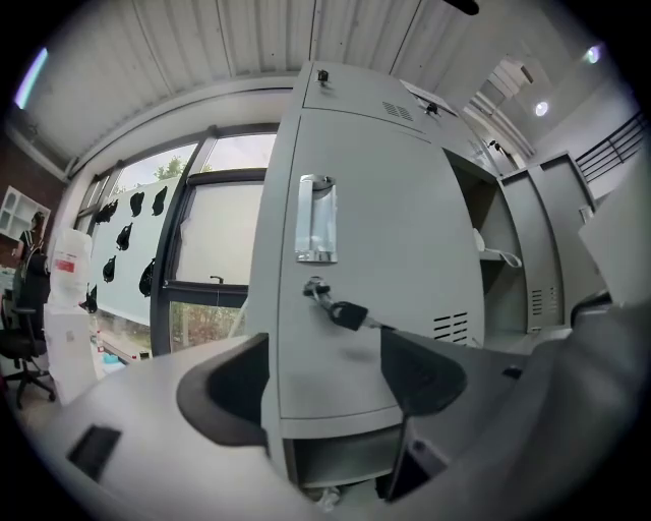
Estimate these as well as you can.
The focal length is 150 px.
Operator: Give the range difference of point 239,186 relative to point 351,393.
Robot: Around 0.810 m
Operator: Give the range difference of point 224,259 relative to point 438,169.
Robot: Around 0.602 m
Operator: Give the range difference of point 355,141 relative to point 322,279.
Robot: Around 0.049 m
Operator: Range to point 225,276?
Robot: Around 0.791 m
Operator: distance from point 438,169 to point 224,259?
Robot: Around 1.013 m
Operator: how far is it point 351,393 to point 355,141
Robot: Around 0.318 m
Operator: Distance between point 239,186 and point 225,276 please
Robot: Around 0.626 m
